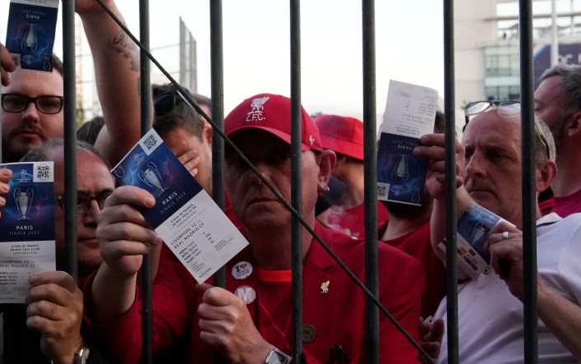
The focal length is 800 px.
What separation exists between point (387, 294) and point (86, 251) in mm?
813

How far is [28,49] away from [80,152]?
629mm

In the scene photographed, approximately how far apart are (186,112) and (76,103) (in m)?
1.41

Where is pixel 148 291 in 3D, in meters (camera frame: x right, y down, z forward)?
(-0.29, 0.22, 1.61)

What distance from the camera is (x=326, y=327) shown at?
190 centimetres

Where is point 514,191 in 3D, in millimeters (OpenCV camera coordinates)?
(705, 28, 2552)

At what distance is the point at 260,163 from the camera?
6.83 ft

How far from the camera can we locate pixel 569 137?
329cm

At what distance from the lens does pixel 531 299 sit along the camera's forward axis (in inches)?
63.7

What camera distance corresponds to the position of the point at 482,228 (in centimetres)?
204

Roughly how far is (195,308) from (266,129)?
0.49 meters

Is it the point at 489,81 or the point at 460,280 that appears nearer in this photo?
the point at 460,280

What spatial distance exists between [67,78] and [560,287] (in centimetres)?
129

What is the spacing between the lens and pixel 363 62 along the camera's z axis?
5.27ft

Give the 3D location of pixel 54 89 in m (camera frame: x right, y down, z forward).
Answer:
(-0.82, -0.32, 2.78)

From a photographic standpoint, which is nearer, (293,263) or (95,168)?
(293,263)

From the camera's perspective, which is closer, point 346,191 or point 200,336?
point 200,336

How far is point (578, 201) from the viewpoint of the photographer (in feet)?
10.4

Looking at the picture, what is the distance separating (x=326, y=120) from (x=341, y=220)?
0.50 m

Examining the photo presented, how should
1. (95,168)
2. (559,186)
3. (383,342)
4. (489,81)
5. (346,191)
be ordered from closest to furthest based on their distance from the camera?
(383,342), (95,168), (559,186), (346,191), (489,81)

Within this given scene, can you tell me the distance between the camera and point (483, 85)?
172 feet

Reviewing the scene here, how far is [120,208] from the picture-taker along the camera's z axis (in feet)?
5.06

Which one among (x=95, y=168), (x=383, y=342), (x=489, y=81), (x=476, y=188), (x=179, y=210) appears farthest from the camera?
(x=489, y=81)
